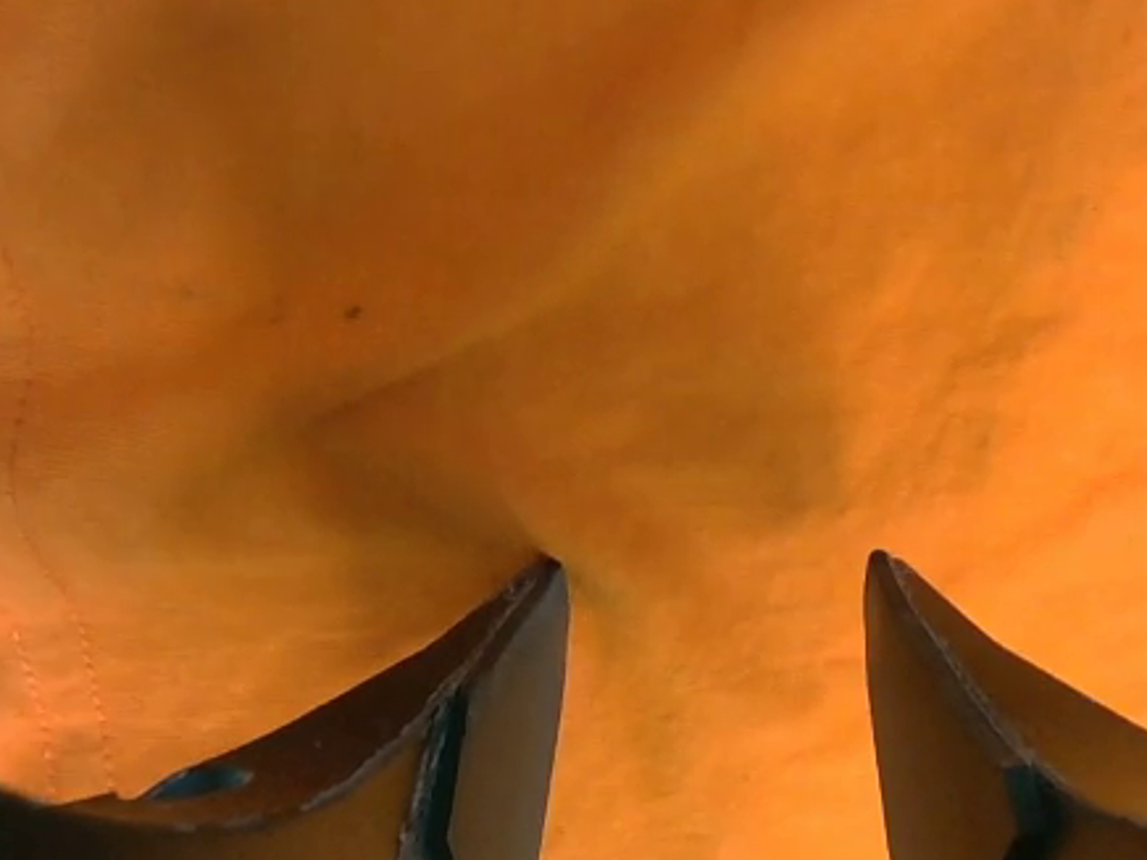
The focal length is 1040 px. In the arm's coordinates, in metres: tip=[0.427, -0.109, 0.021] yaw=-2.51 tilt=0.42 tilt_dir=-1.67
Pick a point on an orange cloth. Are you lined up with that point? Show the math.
Orange cloth: pixel (388, 209)
Where the gripper would land: (695, 552)
Error right in the picture: about -0.035 m
Error up in the picture: about 0.058 m
Picture right, in the arm's axes = (cos(yaw), sin(yaw)) = (cos(-2.51), sin(-2.51)) = (-0.807, -0.590)
Picture up, in the arm's axes = (-sin(yaw), cos(yaw)) = (0.590, -0.807)
Move = error right * picture right + error up * picture up = -0.035 * (-0.807, -0.590) + 0.058 * (0.590, -0.807) = (0.062, -0.026) m
Goal = tip + move = (0.427, -0.109) + (0.062, -0.026) = (0.489, -0.135) m
Distance to move = sqrt(0.062^2 + (-0.026)^2) = 0.067 m
Lined up (within 0.02 m)? 0.067 >= 0.02, so no
